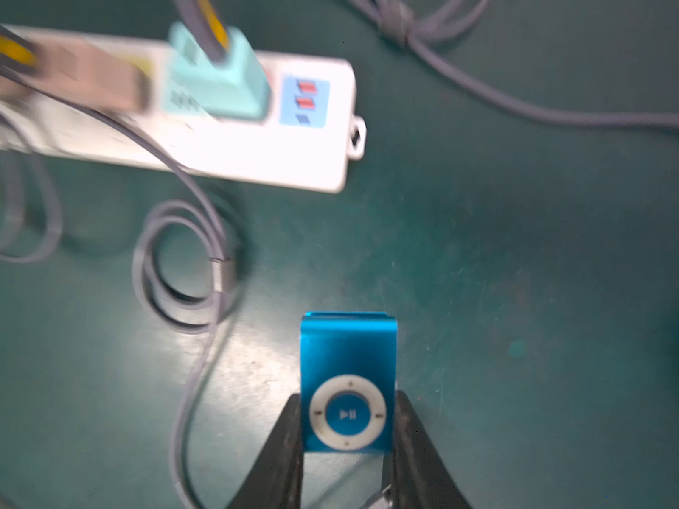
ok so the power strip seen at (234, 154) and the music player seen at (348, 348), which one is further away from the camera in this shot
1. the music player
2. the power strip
2
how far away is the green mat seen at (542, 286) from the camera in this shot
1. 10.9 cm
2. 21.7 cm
2
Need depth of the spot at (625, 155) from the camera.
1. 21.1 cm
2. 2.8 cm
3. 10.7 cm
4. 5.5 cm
1
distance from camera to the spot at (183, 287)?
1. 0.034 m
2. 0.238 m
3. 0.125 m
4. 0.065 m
2
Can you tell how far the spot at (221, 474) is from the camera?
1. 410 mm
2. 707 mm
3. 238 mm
3
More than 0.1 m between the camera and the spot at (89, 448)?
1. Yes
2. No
1
